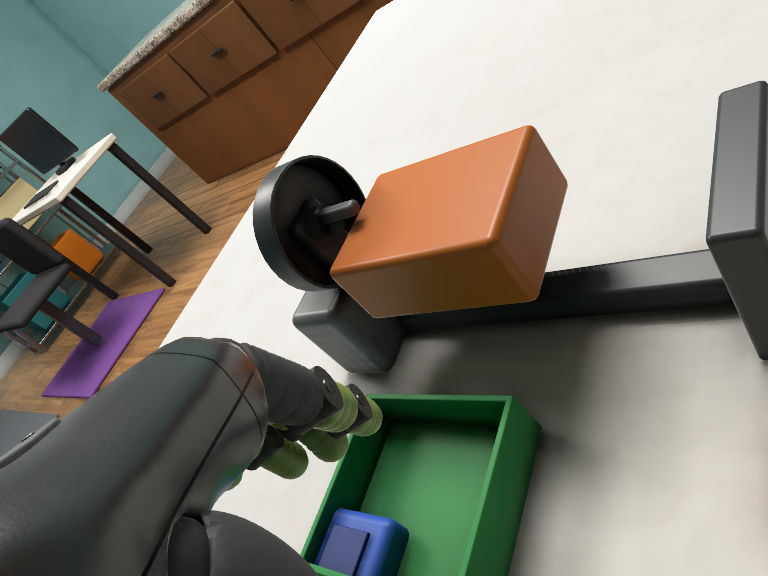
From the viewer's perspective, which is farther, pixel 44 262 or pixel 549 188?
pixel 44 262

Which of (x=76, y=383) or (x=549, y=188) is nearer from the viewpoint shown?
(x=549, y=188)

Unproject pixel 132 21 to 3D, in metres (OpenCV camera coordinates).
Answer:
(-1.960, -2.077, 4.559)

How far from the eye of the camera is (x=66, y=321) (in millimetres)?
3180

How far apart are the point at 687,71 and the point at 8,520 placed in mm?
492

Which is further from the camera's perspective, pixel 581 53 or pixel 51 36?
pixel 51 36

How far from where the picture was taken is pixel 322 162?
40.1cm

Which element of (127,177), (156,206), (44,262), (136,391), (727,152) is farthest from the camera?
(127,177)

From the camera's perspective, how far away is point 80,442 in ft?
0.300

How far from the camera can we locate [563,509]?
0.935 feet

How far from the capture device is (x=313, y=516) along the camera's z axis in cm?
38.5

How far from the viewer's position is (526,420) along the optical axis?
30.9 centimetres

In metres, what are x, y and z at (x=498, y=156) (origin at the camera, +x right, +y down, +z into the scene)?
(0.062, -0.072, 0.319)

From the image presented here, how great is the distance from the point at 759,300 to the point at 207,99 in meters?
3.568

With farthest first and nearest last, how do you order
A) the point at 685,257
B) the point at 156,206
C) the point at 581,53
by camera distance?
the point at 156,206
the point at 581,53
the point at 685,257

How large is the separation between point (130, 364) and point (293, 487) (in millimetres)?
2791

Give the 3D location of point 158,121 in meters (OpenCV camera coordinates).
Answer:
(-1.436, -1.060, 3.725)

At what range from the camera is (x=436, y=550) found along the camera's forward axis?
11.97 inches

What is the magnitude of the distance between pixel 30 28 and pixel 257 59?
2.999m

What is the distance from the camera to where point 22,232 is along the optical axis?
2.903m

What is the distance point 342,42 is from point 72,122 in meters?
3.268

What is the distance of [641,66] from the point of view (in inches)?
18.70

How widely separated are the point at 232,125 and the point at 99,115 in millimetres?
2286
